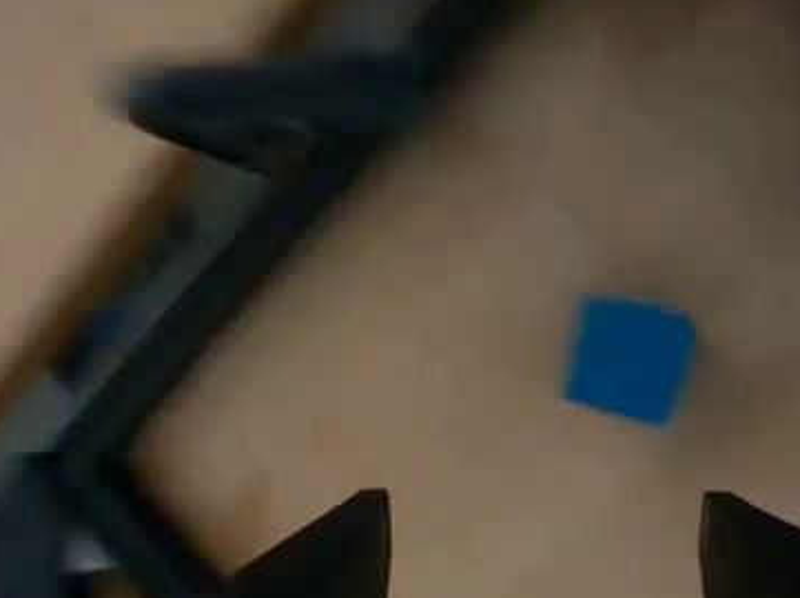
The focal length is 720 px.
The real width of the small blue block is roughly 3.2 centimeters.
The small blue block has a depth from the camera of 20.0 centimeters.
